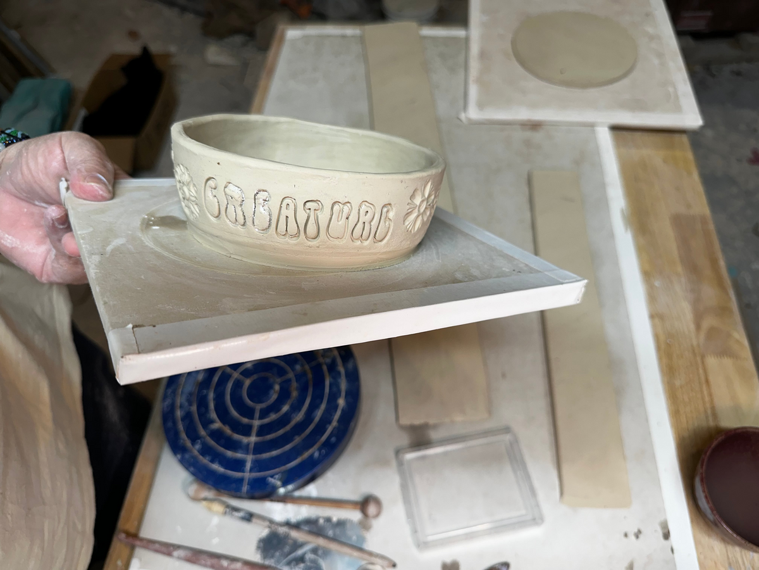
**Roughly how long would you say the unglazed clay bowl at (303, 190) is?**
Looks like 156 millimeters.

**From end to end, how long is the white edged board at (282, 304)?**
Around 278 millimeters, longest side.

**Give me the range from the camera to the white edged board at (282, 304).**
Close to 297 millimeters.

